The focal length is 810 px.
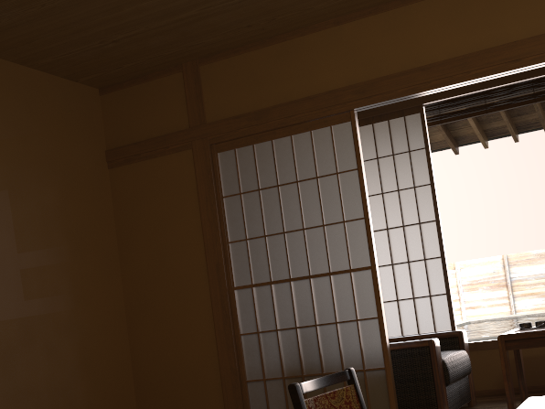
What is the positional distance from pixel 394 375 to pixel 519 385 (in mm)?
936

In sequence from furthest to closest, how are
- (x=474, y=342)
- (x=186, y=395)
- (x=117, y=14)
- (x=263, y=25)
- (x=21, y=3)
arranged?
1. (x=474, y=342)
2. (x=186, y=395)
3. (x=263, y=25)
4. (x=117, y=14)
5. (x=21, y=3)

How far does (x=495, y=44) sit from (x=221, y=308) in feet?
7.43

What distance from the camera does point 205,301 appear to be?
519 centimetres

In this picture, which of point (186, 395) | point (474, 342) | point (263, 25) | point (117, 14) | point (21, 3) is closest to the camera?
point (21, 3)

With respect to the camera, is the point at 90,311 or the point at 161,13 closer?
the point at 161,13

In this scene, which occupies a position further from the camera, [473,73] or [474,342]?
[474,342]

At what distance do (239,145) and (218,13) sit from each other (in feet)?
2.99

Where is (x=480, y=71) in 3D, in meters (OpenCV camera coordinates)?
(1.14, -0.73, 4.51)

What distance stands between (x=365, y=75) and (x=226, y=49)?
958 mm

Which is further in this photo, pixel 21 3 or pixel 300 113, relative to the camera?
pixel 300 113

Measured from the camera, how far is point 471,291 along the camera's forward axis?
39.8 ft

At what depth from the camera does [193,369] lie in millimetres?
5195

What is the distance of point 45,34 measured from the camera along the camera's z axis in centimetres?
458

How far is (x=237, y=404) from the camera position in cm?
503

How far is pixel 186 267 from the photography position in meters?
5.27

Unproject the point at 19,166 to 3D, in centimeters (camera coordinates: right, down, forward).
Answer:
(-149, -22, 482)

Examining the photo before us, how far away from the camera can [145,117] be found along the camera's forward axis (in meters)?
5.49

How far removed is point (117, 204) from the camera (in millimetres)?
5545

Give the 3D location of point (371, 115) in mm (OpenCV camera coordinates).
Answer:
(794, -706, 6547)

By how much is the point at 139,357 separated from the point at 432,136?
3846 mm

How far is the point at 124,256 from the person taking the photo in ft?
18.0

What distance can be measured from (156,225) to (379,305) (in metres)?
1.62
